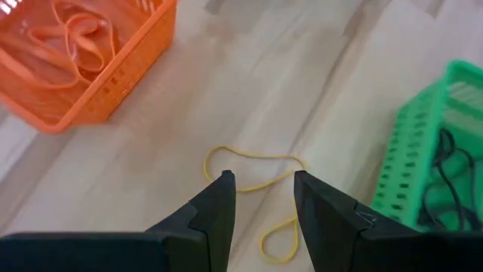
What is the current distance between the fingertips and the orange basket near column 54, row 109?
(A) 7.7 cm (B) 13.3 cm
B

Determine if the end effector, advanced 20 cm along its pointing direction, would still be short of the green basket near column 456, row 112.
(A) No (B) Yes
A

The green basket near column 456, row 112: lateral and vertical shift needed to align the TCP?
(A) right: 14.9 cm / up: 1.2 cm (B) left: 14.9 cm / up: 1.2 cm
A

